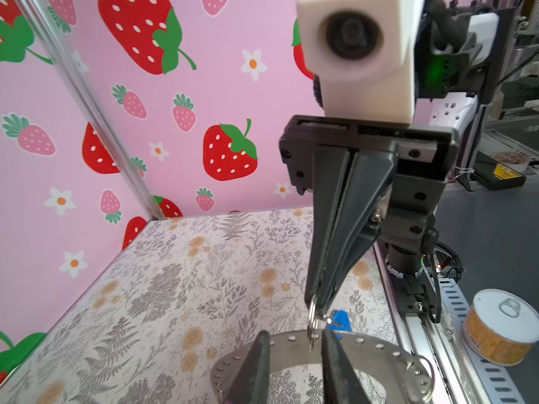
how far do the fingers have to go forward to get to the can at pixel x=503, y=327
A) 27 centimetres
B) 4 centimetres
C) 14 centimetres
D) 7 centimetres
C
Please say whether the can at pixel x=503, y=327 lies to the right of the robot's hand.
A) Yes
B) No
A
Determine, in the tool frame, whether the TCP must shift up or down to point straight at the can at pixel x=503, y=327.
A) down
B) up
A
